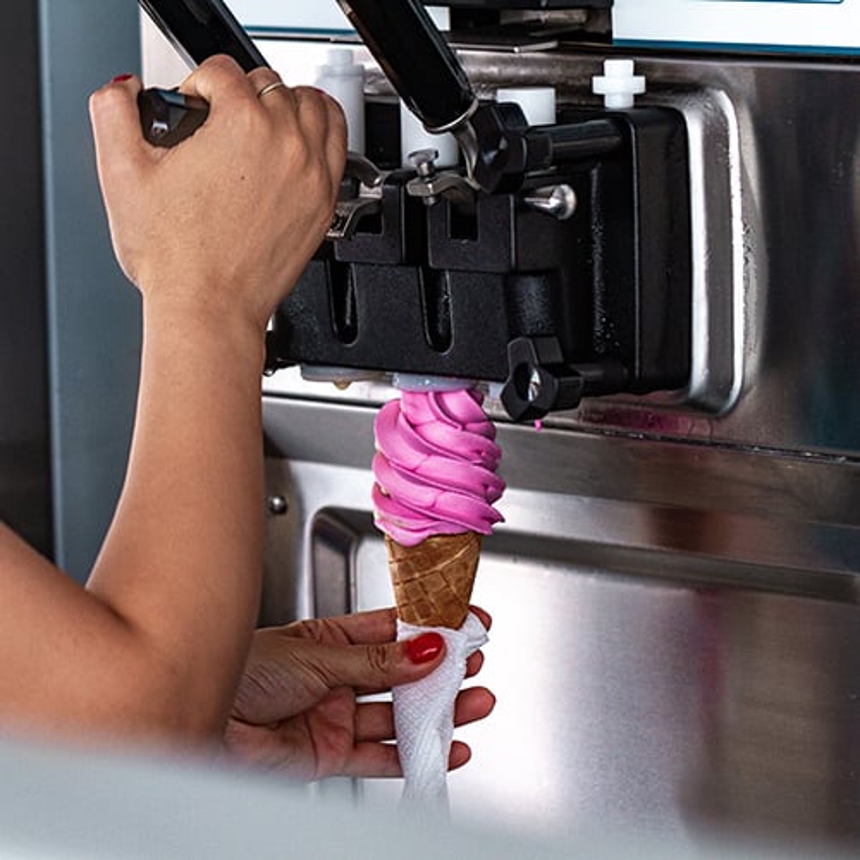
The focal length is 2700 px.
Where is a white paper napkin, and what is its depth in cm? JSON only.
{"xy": [432, 716], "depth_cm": 159.3}
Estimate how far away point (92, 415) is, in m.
1.978
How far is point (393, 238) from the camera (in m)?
1.471
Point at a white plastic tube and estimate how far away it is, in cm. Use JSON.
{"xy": [346, 92], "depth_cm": 157.3}
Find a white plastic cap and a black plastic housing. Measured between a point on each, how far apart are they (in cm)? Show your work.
White plastic cap: pixel (618, 85), depth ≈ 148.7 cm
Black plastic housing: pixel (518, 279), depth ≈ 143.9 cm
Gap in the image plane ≈ 12.3 cm
Depth gap = 148.7 - 143.9 = 4.8 cm
Distance = sqrt(gap in the image plane^2 + depth gap^2) = sqrt(12.3^2 + 4.8^2) = 13.2 cm
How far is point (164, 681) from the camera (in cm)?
124.8
